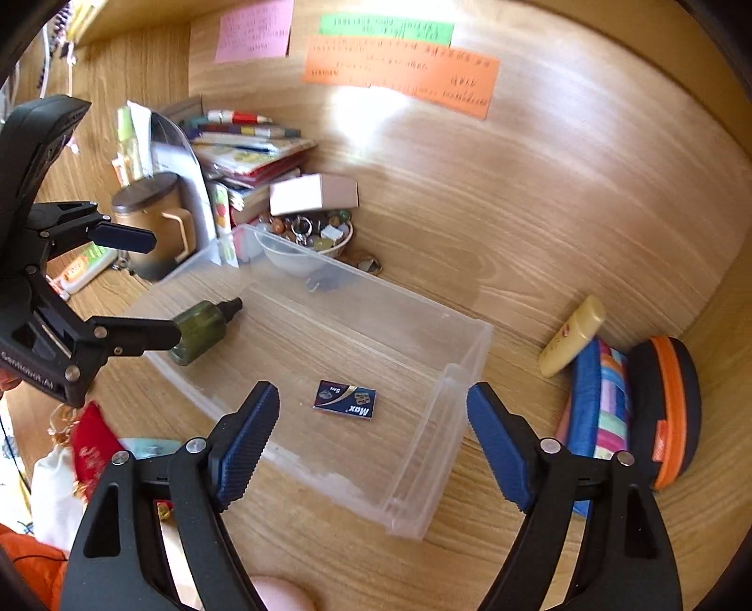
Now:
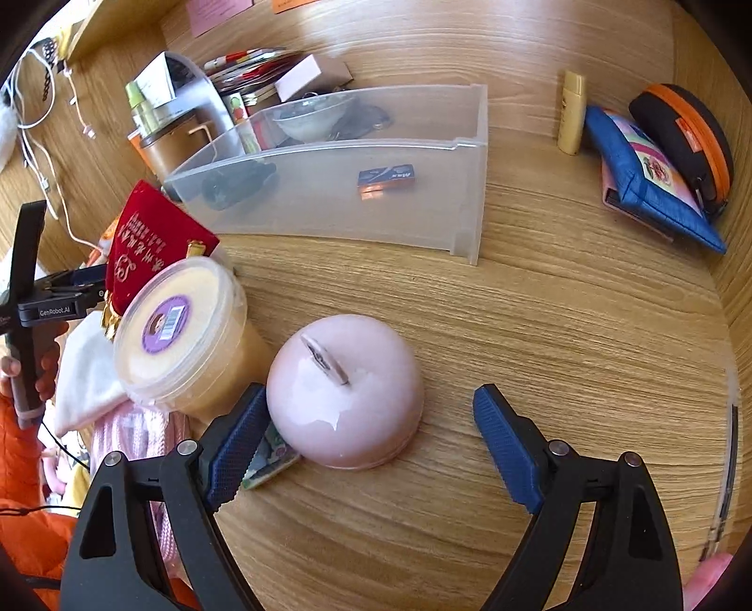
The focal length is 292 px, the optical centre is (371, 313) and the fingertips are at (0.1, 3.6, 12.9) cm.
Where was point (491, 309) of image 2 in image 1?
[386, 573]
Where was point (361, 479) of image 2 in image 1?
out of view
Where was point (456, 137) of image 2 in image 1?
[445, 364]
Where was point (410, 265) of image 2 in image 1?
[336, 520]
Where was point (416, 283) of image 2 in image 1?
[336, 539]
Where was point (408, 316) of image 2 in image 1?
[322, 565]
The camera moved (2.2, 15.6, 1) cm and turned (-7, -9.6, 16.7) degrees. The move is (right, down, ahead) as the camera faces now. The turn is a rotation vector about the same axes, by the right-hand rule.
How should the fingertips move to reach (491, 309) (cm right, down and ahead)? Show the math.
In image 1: (386, 573)
Lens distortion: too large to triangulate
Depth by eye ≈ 14.8 cm
Right of the camera ≈ 6.5 cm
Down from the camera ≈ -0.2 cm
From the fingertips = (right, down, depth) − fingertips = (6.5, -0.2, 14.8) − (0.1, 3.6, 12.9) = (6.4, -3.8, 1.9) cm
Would closing now pinch that exact spot? no
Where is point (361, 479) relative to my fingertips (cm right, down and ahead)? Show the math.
In image 1: out of view, so can't triangulate
Depth by eye ≈ 11.1 cm
Right of the camera ≈ -0.4 cm
Down from the camera ≈ 7.1 cm
From the fingertips = (right, down, depth) − fingertips = (-0.4, 7.1, 11.1) − (0.1, 3.6, 12.9) = (-0.5, 3.5, -1.8) cm
Would closing now pinch that exact spot? no
